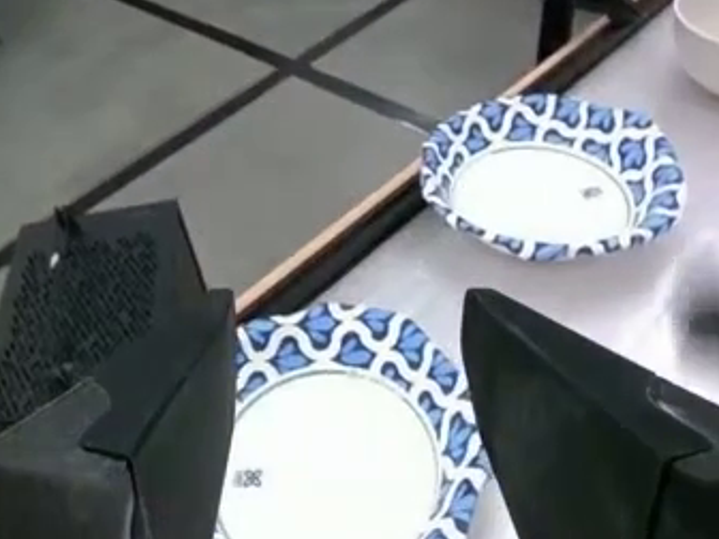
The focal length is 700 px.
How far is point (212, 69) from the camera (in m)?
2.365
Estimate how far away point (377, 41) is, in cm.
238.2
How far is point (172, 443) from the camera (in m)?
0.071
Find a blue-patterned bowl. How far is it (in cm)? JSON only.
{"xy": [570, 193], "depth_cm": 53.5}
